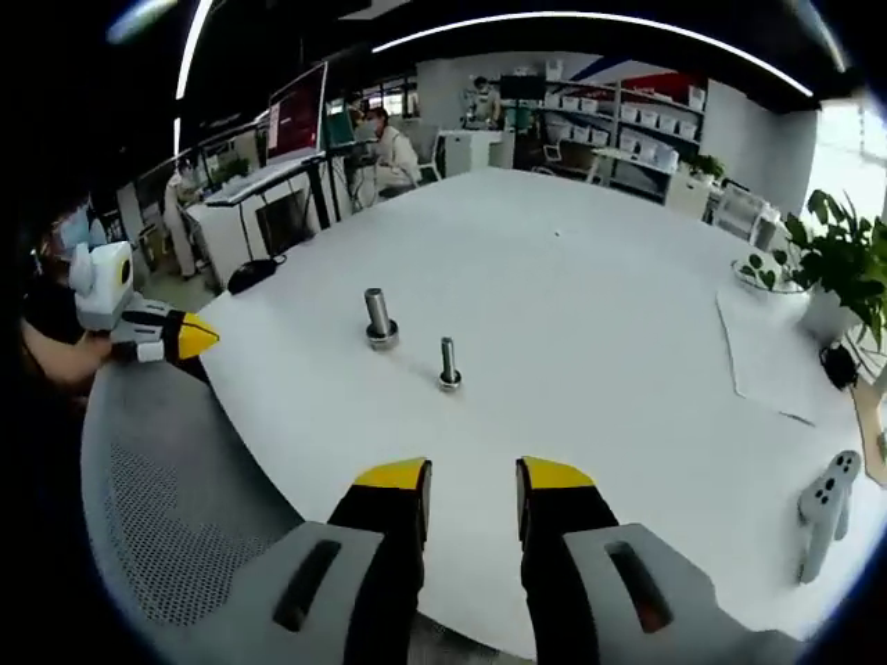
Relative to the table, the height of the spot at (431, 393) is 0.000 metres.
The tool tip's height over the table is 0.099 metres.
